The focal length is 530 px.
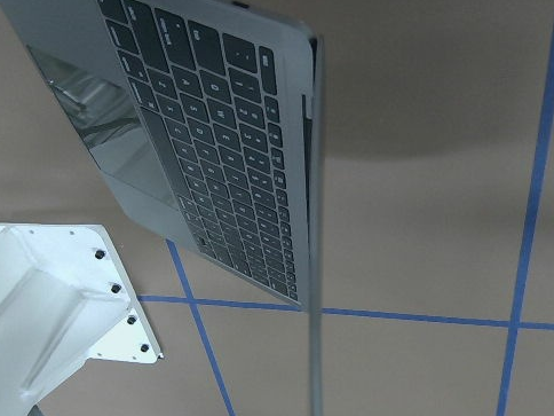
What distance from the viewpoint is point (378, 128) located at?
1.614 ft

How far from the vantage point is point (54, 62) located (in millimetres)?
376

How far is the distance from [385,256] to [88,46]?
379mm

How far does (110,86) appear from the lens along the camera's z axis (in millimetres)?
337

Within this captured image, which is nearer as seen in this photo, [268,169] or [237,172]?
[268,169]

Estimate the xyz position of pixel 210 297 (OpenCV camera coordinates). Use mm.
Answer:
(-87, 117, 692)

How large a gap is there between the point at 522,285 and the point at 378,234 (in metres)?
0.161

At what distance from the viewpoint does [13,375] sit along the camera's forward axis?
24.26 inches

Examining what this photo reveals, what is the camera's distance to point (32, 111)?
577 mm

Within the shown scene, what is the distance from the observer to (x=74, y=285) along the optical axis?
718 millimetres

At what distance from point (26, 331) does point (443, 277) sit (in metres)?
0.503

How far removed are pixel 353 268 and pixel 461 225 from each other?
13.2cm

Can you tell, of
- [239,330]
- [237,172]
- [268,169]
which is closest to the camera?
[268,169]

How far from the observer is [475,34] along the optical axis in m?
0.423

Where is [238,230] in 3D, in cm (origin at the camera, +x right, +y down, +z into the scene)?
(-2.7, 1.6, 36.9)

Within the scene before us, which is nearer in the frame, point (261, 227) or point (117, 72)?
point (117, 72)

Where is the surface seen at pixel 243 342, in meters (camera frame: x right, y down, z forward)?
(-0.047, 0.186, 0.733)

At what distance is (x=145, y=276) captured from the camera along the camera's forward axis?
2.285 ft

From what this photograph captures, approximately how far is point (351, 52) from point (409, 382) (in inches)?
17.73

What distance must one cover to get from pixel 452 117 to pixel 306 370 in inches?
16.68

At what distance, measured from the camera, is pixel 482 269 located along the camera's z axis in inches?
22.00

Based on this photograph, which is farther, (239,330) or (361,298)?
(239,330)

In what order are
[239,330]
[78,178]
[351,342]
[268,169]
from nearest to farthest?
1. [268,169]
2. [78,178]
3. [351,342]
4. [239,330]
